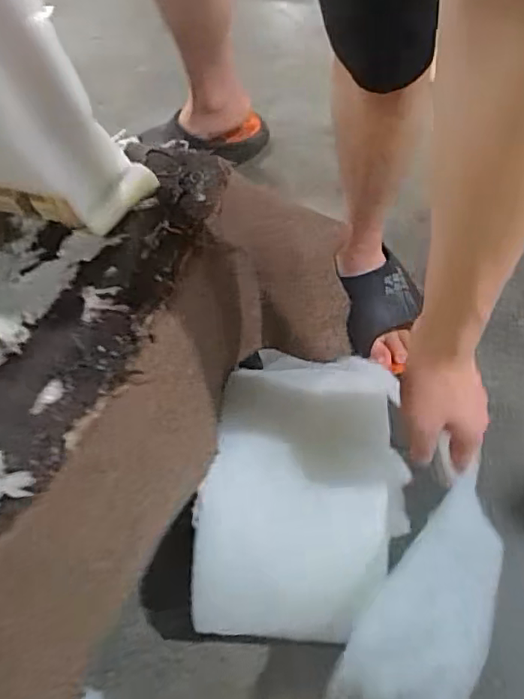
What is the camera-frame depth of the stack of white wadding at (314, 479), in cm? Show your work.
Opposite edges: (295, 357), (295, 641)
Real size parallel to the image plane ~ 27.3 cm
Size in pixels = 641 - 357 = 284 px
Focal length ~ 560 px
Depth = focal length * real size / size in pixels = 560 * 27.3 / 284 = 53.8 cm
